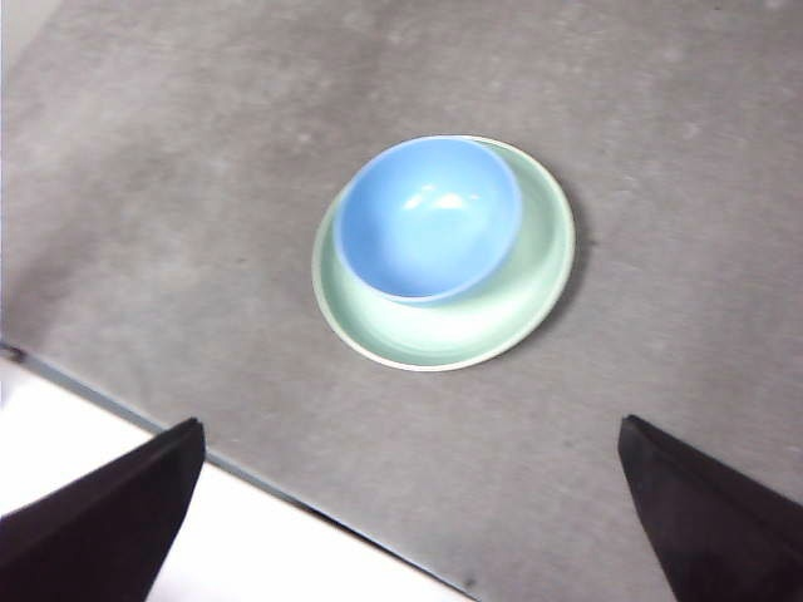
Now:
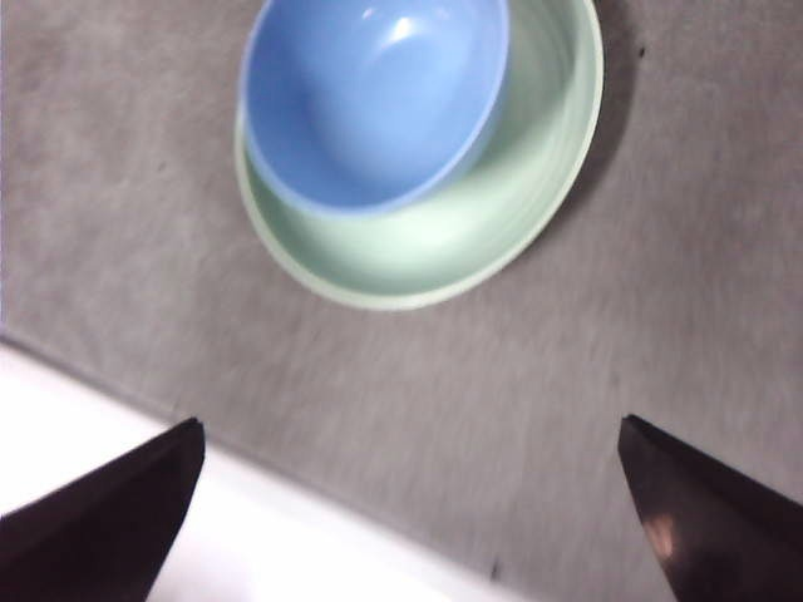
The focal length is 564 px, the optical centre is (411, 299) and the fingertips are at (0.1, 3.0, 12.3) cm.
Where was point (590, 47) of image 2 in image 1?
[563, 233]
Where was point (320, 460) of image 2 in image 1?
[332, 490]
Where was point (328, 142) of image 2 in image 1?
[382, 258]
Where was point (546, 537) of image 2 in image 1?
[512, 559]
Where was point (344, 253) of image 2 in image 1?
[377, 332]
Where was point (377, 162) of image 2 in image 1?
[415, 276]
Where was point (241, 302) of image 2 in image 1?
[288, 364]
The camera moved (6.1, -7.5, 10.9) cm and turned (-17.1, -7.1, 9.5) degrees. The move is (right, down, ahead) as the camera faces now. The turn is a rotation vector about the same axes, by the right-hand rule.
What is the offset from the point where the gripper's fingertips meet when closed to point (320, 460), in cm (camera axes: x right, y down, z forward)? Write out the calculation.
In image 1: (332, 490)
Lens distortion: small
With the camera's turn undone = (332, 490) rotated by (17.1, 7.1, -9.5) degrees = (422, 319)
Disparity in y = 319 − 460 = -141 px
Pixels from centre = 319 − 299 = 20 px
Depth = (focal length × move down − pixels from centre × move ahead) ÷ disparity = (564 × (-7.5) − 20 × 10.9) ÷ (-141) = (-4230 − 218) ÷ (-141) = -4448 ÷ (-141) = 31.5 cm
Right of the camera = (x − centre x) × depth ÷ focal length = (320 − 411) × 31.5 ÷ 564 = -5.1 cm
Down from the camera = (y − centre y) × depth ÷ focal length = (460 − 299) × 31.5 ÷ 564 = 9.0 cm
From the fingertips = (right, down, depth) − fingertips = (-5.1, 9.0, 31.5) − (0.1, 3.0, 12.3) = (-5.2, 6.0, 19.2) cm
Would the fingertips close on that exact spot? no
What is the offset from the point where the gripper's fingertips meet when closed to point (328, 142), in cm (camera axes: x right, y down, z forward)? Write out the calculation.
In image 1: (382, 258)
Lens distortion: small
With the camera's turn undone = (382, 258) rotated by (17.1, 7.1, -9.5) degrees = (431, 80)
Disparity in x = 431 − 328 = 103 px
Pixels from centre = 431 − 411 = 20 px
Depth = (focal length × move right − pixels from centre × move ahead) ÷ disparity = (564 × 6.1 − 20 × 10.9) ÷ 103 = (3440.4 − 218) ÷ 103 = 3222.4 ÷ 103 = 31.3 cm
Right of the camera = (x − centre x) × depth ÷ focal length = (328 − 411) × 31.3 ÷ 564 = -4.6 cm
Down from the camera = (y − centre y) × depth ÷ focal length = (142 − 299) × 31.3 ÷ 564 = -8.7 cm
From the fingertips = (right, down, depth) − fingertips = (-4.6, -8.7, 31.3) − (0.1, 3.0, 12.3) = (-4.7, -11.7, 19.0) cm
Would the fingertips close on that exact spot? no
